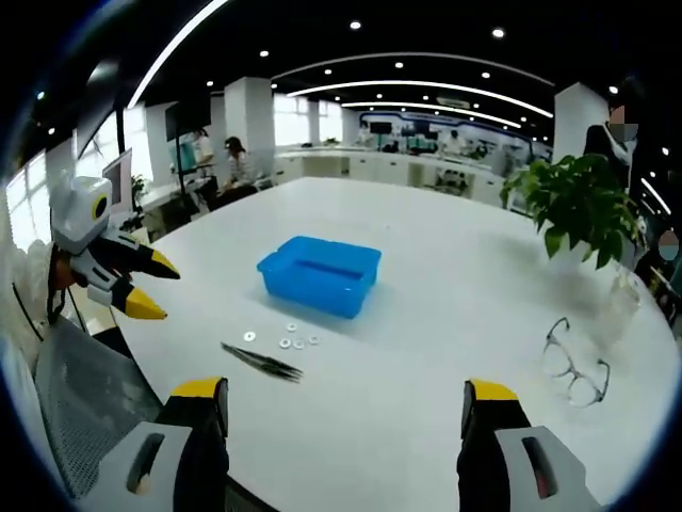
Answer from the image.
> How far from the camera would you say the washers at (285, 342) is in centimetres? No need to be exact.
27
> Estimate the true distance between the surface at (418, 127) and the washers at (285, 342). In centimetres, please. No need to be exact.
614
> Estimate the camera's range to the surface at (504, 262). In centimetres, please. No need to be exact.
43
